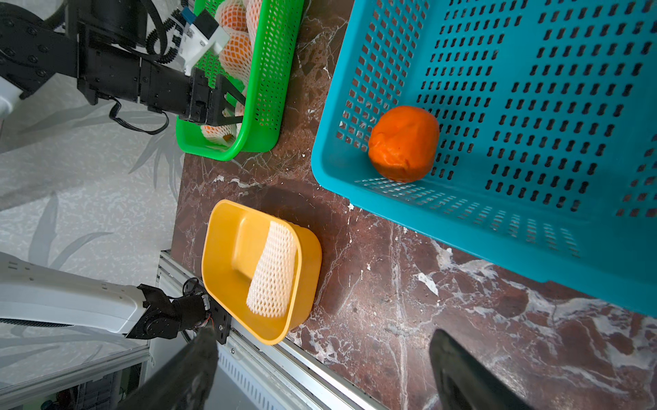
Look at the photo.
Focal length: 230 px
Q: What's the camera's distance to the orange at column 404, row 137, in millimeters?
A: Approximately 221 millimeters.
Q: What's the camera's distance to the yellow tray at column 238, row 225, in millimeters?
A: Approximately 467 millimeters.
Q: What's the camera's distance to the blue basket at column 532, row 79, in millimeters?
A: Approximately 219 millimeters.
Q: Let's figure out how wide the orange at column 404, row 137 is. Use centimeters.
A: roughly 6.5 centimeters
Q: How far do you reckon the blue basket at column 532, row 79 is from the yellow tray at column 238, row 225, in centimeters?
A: Close to 46.8 centimeters.
